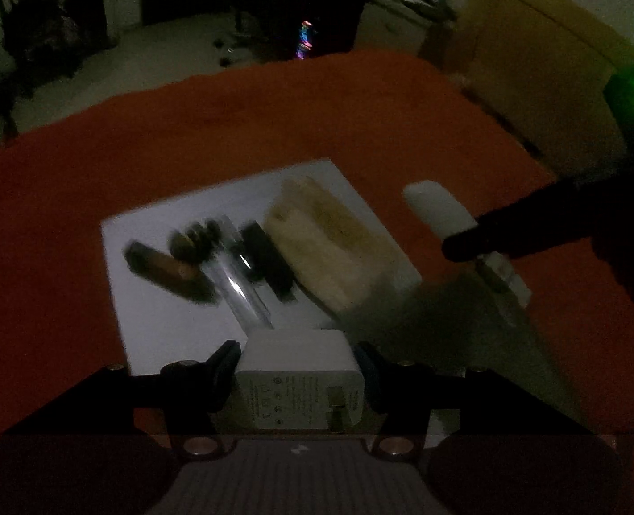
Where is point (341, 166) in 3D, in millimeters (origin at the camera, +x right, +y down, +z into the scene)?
(42, -155, 556)

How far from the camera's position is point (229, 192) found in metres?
0.448

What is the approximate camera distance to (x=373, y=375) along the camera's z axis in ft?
0.362

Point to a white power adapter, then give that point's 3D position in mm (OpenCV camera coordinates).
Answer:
(299, 380), at (-6, 42, 109)

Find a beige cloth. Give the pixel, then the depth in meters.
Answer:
(328, 245), 0.356 meters

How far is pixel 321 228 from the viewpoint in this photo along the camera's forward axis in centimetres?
35.9

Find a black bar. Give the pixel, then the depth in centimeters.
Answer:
(268, 259), 36.8 centimeters

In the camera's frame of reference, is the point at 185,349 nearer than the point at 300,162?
Yes

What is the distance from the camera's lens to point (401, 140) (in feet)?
2.090

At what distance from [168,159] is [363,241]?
366 mm

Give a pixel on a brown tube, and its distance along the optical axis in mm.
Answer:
[167, 267], 335 mm

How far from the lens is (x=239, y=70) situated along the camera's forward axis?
0.708 metres

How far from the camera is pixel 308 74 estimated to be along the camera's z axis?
0.738m

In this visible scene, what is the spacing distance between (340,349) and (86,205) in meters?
0.485

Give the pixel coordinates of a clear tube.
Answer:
(235, 290)

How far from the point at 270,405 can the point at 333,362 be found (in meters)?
0.028

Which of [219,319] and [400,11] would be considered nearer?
[219,319]

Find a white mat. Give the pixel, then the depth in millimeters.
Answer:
(159, 308), 337 millimeters

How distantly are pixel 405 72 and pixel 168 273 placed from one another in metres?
0.870

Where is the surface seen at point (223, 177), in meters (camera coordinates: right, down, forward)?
(-0.144, -0.125, 0.497)

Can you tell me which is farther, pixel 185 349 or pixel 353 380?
pixel 185 349

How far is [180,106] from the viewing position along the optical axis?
594 mm

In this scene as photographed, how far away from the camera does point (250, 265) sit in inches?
14.85
